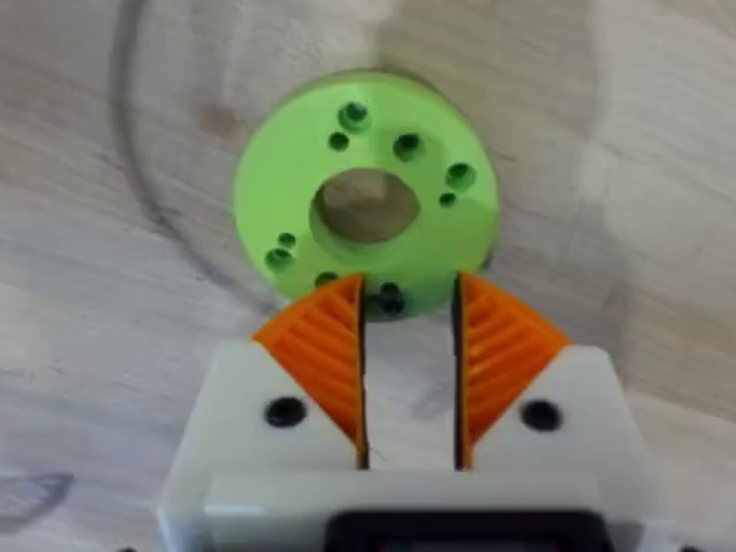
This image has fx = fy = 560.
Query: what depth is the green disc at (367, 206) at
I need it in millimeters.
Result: Approximately 205 millimetres
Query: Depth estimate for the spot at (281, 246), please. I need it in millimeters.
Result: Approximately 195 millimetres
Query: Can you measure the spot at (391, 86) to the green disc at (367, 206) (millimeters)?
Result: Approximately 50 millimetres
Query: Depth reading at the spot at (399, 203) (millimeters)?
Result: Approximately 203 millimetres
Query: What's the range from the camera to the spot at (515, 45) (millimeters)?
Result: Approximately 176 millimetres
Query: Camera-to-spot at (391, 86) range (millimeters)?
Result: Approximately 167 millimetres
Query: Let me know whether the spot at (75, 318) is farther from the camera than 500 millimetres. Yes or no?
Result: No
